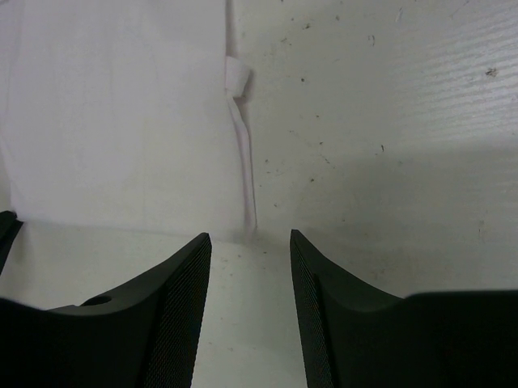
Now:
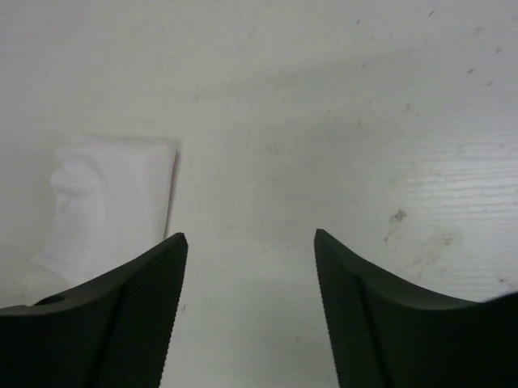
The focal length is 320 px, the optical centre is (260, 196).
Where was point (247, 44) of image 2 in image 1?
[149, 59]
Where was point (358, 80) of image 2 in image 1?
[301, 106]
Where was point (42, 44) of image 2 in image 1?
out of view
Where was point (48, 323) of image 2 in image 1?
on the gripper
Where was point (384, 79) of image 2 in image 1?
[339, 102]
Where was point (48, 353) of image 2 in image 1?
on the gripper
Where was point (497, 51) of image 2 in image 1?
out of view
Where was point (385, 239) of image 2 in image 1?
hidden
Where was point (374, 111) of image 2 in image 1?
[331, 159]
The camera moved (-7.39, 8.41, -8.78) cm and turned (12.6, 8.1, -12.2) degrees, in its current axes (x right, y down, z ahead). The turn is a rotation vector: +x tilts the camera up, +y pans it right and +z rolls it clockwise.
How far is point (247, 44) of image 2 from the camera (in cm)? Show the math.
Same point in image 1: (149, 59)
Lens distortion: small
Without the rotation = (149, 59) rotated by (-12.6, -8.1, 12.2) degrees = (131, 107)
Disparity in x = 131 − 247 = -116 px
Pixels from centre = 131 − 260 = -129 px
Depth = (focal length × move right − pixels from centre × move ahead) / disparity = (320 × (-7.39) − (-129) × (-8.78)) / (-116) = (-2364.8 − 1132.62) / (-116) = -3497.42 / (-116) = 30.2 cm
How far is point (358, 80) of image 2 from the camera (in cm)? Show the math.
Same point in image 1: (301, 106)
Lens distortion: small
Without the rotation = (301, 106) rotated by (-12.6, -8.1, 12.2) degrees = (265, 184)
Disparity in y = 184 − 80 = 104 px
Pixels from centre = 184 − 196 = -12 px
Depth = (focal length × move down − pixels from centre × move ahead) / disparity = (320 × 8.41 − (-12) × (-8.78)) / 104 = (2691.2 − 105.36) / 104 = 2585.84 / 104 = 24.9 cm
